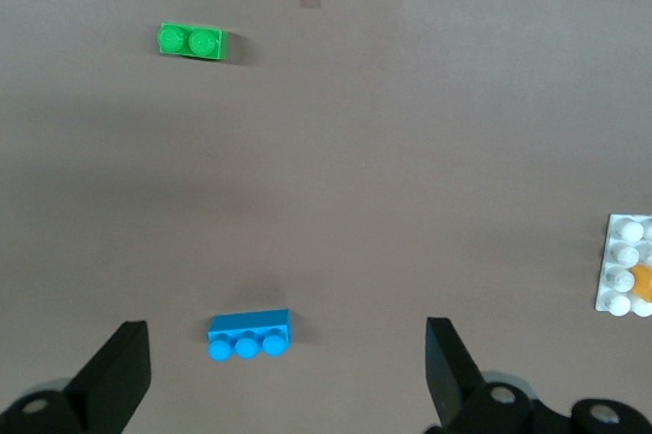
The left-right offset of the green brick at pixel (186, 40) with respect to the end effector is 0.130 metres to the left.
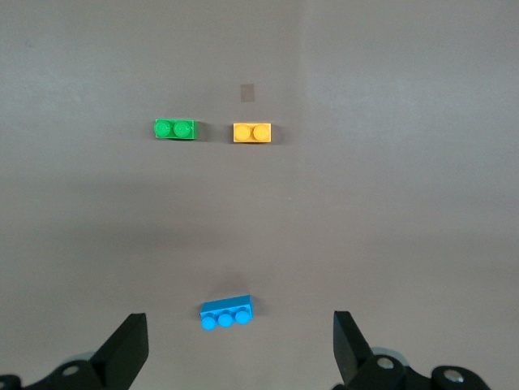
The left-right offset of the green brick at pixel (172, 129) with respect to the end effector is 0.140 metres to the left.
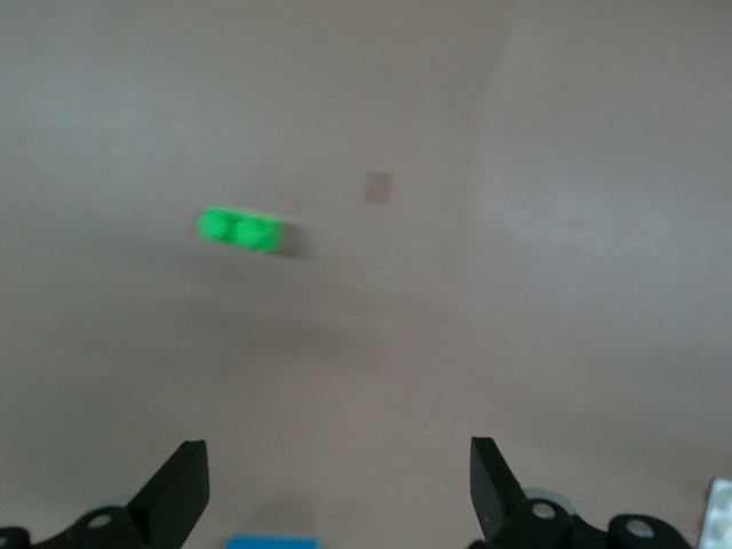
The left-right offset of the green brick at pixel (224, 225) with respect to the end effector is 0.122 metres to the left.
